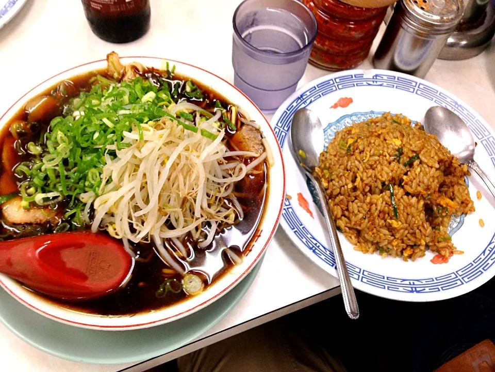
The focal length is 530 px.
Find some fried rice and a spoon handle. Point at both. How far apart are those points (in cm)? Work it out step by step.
Fried rice: at (394, 187), depth ≈ 40.5 cm
Spoon handle: at (338, 256), depth ≈ 37.7 cm
Offset across the image ≈ 6.8 cm
Depth offset = 40.5 - 37.7 = 2.8 cm
Total distance = √(offset across the image² + depth offset²) = √(6.8² + 2.8²) = 7.4 cm
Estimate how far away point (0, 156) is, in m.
0.36
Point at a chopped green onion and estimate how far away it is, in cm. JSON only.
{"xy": [393, 201], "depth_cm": 40.0}
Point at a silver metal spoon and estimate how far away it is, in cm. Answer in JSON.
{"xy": [307, 163], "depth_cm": 42.7}
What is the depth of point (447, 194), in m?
0.42
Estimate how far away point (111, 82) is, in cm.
39.4
